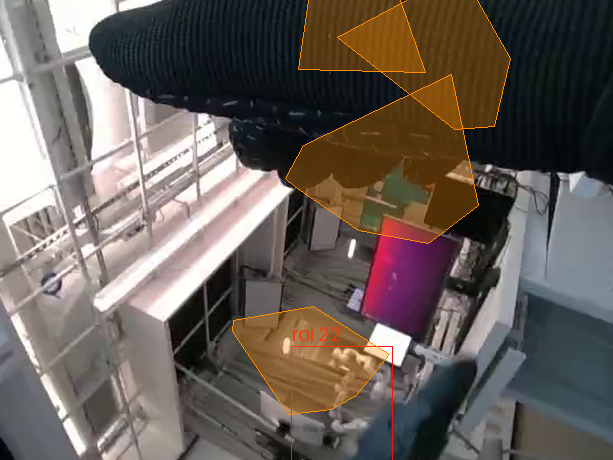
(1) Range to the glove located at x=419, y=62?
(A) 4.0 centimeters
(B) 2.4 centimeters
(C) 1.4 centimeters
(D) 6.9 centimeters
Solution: D
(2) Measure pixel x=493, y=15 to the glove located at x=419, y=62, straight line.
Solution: 1.2 centimeters
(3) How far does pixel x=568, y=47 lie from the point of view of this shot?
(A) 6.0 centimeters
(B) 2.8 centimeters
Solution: A
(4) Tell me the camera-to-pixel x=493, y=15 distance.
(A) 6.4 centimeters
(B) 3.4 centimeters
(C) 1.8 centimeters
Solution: A
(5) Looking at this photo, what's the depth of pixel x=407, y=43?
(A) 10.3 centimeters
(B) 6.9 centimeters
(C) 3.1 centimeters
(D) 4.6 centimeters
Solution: B
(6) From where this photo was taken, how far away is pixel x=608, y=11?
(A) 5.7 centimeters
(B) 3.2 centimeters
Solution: A
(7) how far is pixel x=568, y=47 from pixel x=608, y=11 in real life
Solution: 0.5 centimeters
